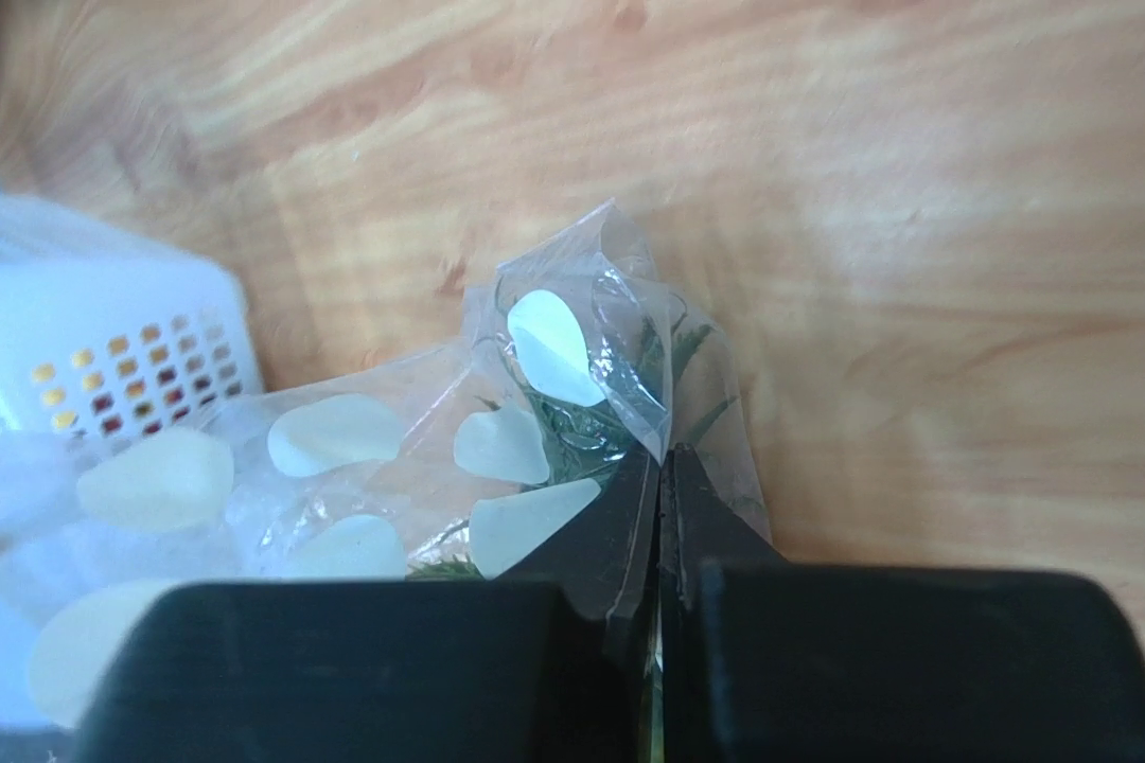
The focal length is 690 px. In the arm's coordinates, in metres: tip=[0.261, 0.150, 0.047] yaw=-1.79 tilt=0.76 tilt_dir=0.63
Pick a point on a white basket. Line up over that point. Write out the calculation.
White basket: pixel (119, 332)
Where the gripper would land: (720, 413)
Offset right in the picture ≈ -0.264 m
Offset up in the picture ≈ -0.016 m (as if seen from straight overhead; perspective puts the point's pixel above the landing spot)
Picture right, in the arm's axes = (cos(yaw), sin(yaw)) = (cos(-1.79), sin(-1.79)) = (-0.217, -0.976)
Picture up, in the arm's axes = (-sin(yaw), cos(yaw)) = (0.976, -0.217)
Move = offset right · picture right + offset up · picture up = -0.264 · (-0.217, -0.976) + (-0.016) · (0.976, -0.217) = (0.042, 0.261) m
New position = tip + move = (0.261, 0.150) + (0.042, 0.261) = (0.303, 0.411) m
Distance to move = √(0.042² + 0.261²) = 0.264 m
Lined up to begin with (within 0.02 m)? 0.264 ≥ 0.02, so no
